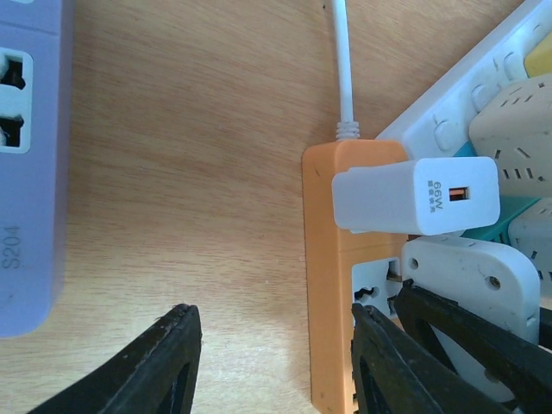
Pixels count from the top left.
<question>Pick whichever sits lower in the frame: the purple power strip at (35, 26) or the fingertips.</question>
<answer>The fingertips are lower in the frame.</answer>
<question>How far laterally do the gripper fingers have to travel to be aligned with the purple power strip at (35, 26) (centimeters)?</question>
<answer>I'd say 8.0 centimeters to the left.</answer>
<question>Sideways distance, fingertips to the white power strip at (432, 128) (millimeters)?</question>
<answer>Roughly 89 millimeters to the right.</answer>
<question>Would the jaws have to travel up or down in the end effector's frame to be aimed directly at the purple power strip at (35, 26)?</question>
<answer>The gripper should go up.</answer>
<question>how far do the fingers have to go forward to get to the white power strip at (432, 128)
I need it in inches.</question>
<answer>That'd be 4.9 inches.</answer>
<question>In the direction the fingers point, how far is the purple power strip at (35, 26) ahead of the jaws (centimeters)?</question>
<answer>Looks like 5.3 centimeters.</answer>
